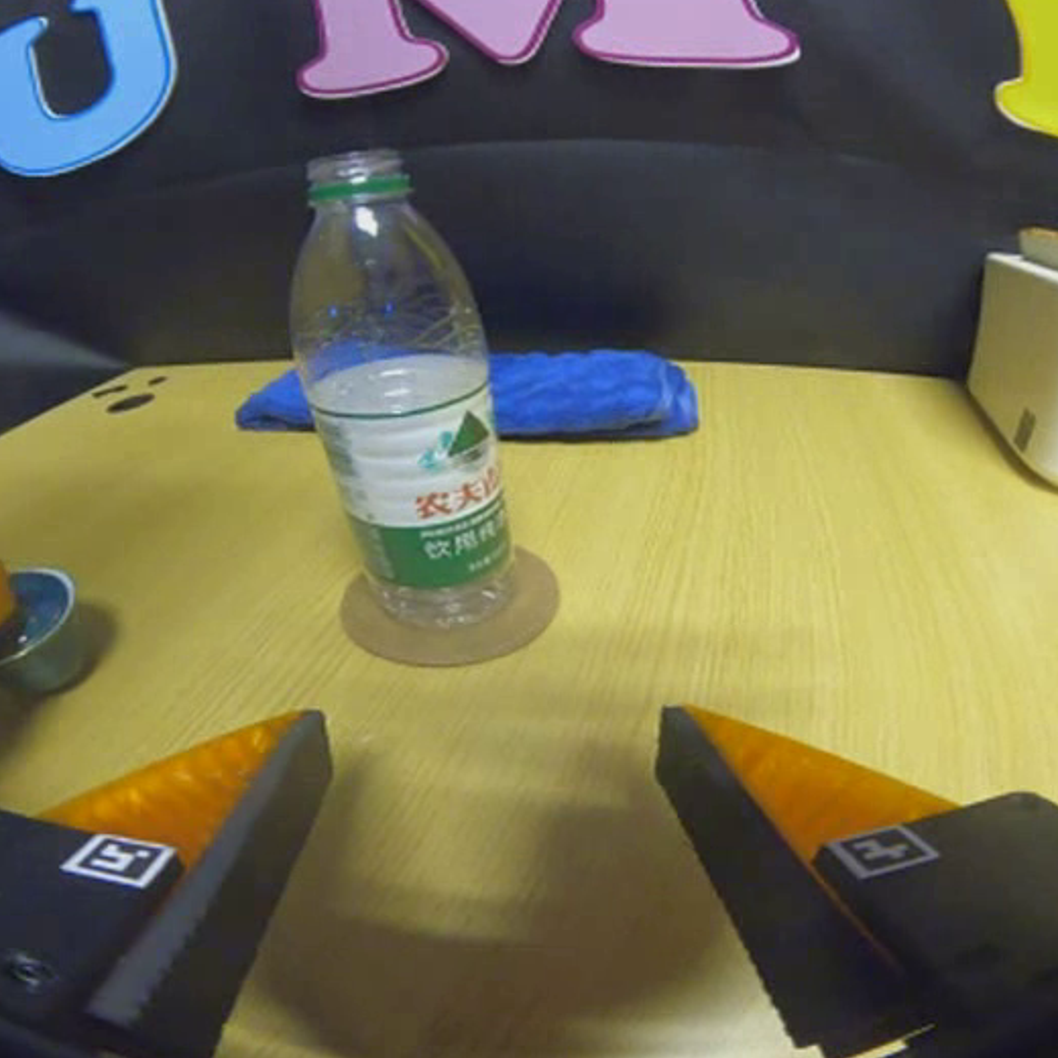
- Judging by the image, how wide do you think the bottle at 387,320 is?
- about 5.8 centimeters
